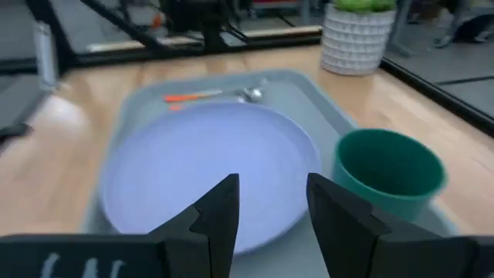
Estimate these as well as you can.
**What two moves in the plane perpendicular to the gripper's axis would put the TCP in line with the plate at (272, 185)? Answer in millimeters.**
18 right, 99 down

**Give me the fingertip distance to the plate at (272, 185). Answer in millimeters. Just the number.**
195

